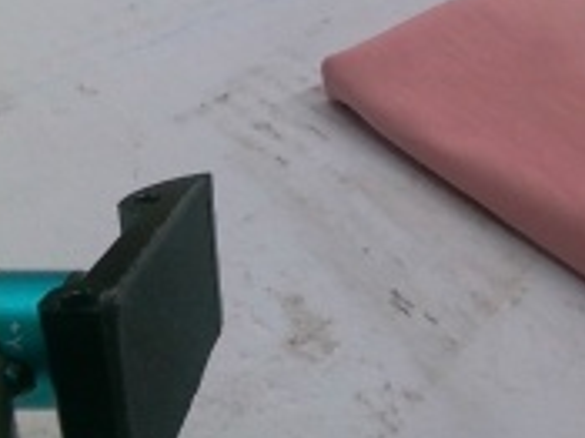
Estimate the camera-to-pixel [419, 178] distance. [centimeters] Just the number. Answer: 25.5
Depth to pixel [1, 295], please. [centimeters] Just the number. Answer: 8.7
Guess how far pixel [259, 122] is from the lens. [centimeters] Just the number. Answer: 26.0
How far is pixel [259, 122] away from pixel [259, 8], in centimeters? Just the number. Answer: 8.3
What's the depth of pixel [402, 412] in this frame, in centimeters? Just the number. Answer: 18.6
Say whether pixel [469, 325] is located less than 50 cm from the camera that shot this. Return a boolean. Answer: True
